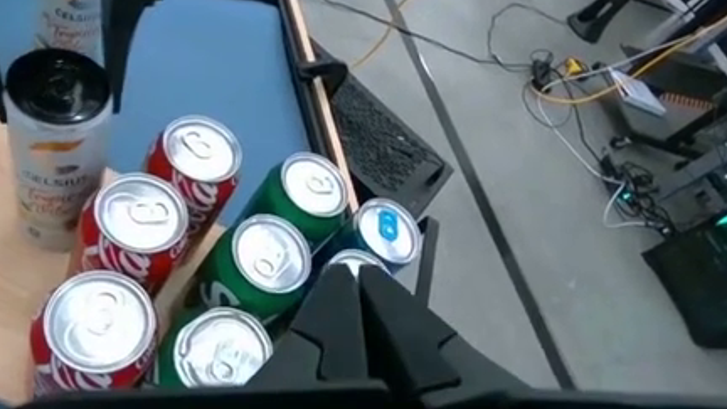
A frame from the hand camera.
From the lens, the surface at [268, 56] is about 69.5 cm away.
From the lens, the surface at [660, 357] is about 216.3 cm away.
From the lens, the surface at [54, 103] is about 28.9 cm away.
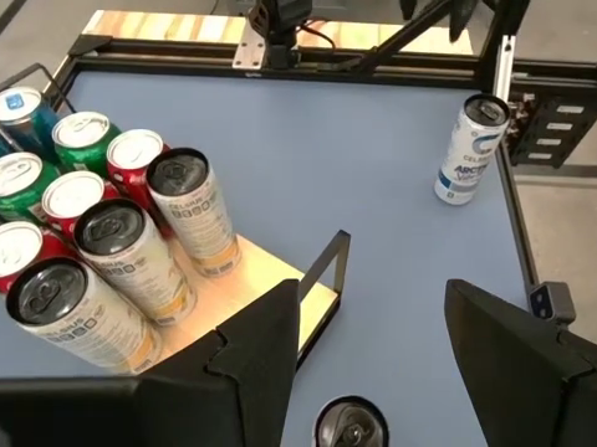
From the lens, the surface at [195, 37] is about 76.6 cm away.
From the lens, the surface at [365, 350] is about 46.4 cm away.
From the lens, the surface at [406, 49] is about 72.2 cm away.
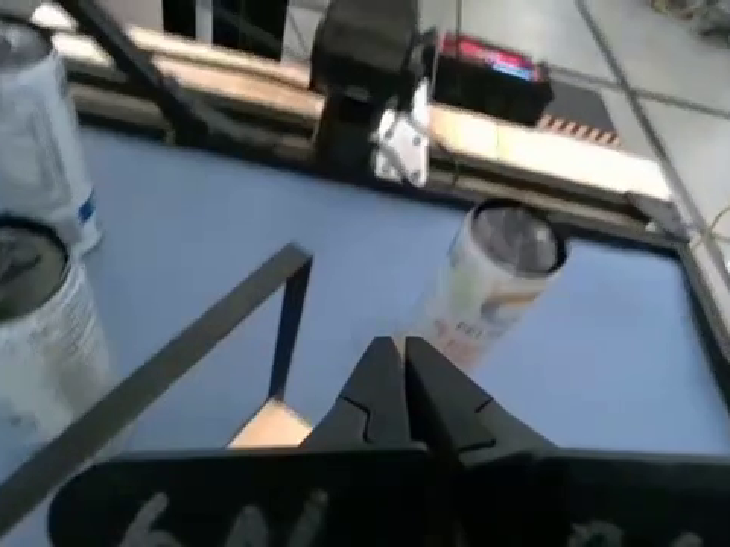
From the lens, the surface at [519, 25] is about 307.4 cm away.
From the lens, the surface at [266, 351] is about 35.1 cm away.
From the lens, the surface at [703, 243] is about 209.5 cm away.
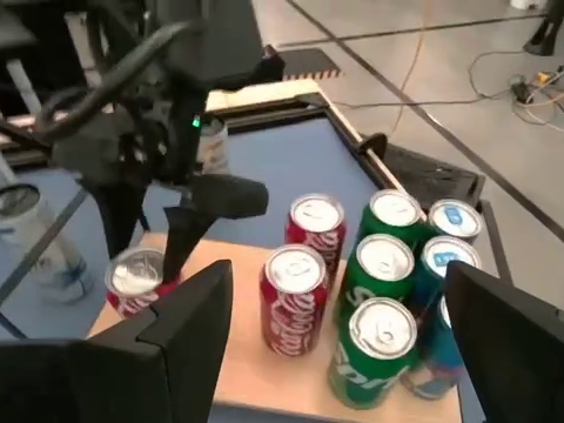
From the lens, the surface at [193, 237] is about 31.7 cm away.
From the lens, the surface at [96, 266] is about 54.1 cm away.
From the lens, the surface at [402, 170] is about 111.0 cm away.
